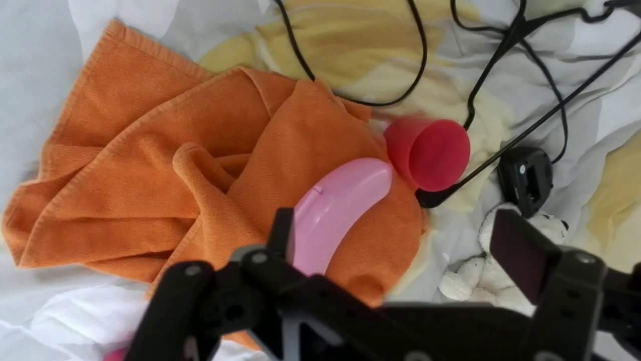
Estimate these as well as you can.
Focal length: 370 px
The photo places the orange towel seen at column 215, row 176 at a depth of 14.2 in.
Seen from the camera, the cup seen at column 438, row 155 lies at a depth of 15.3 in.
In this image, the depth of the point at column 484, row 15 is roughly 16.3 in.
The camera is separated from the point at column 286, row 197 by 13.7 in.
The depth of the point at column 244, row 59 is 14.8 in.
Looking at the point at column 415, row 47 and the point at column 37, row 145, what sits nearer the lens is the point at column 37, row 145.
